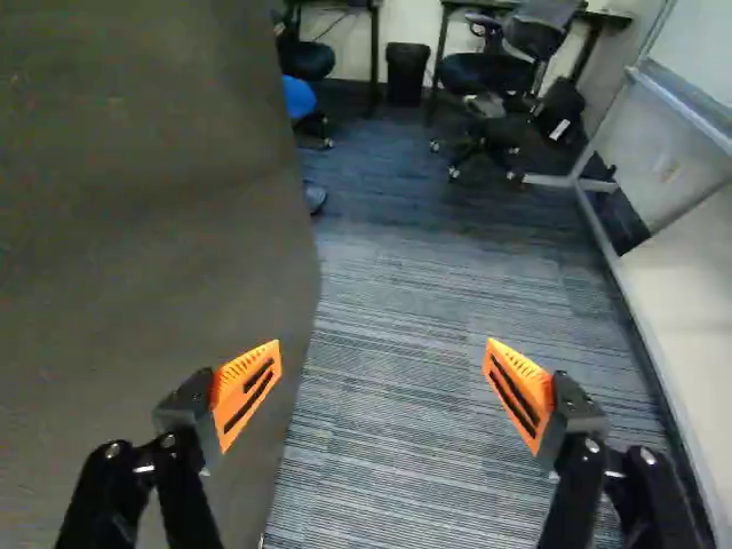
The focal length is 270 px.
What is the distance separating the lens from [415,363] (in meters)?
1.01

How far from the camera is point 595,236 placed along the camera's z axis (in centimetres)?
133.7

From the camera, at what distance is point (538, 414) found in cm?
12.2

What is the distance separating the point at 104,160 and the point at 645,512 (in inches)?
16.56

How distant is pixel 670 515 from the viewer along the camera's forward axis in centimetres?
7.8

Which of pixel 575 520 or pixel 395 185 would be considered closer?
pixel 575 520

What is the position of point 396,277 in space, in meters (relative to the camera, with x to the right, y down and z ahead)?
(0.093, -0.035, 1.255)

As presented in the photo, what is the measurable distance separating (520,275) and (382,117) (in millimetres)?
1810

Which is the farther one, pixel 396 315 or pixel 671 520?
pixel 396 315

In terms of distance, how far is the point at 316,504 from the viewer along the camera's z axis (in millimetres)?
756

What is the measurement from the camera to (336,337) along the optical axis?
106.6 cm

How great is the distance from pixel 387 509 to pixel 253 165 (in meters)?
0.93

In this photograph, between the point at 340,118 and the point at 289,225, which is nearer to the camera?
the point at 289,225

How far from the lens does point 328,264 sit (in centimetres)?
128.9

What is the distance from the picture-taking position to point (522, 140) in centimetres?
211.0

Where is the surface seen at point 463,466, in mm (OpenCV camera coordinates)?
(266, 549, 821)

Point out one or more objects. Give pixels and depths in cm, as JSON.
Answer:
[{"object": "door", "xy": [150, 206], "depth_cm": 30.3}, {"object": "bin", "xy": [408, 74], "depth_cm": 227.4}, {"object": "metal stand", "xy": [590, 214], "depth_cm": 140.3}]

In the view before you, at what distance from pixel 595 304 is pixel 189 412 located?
148.9cm
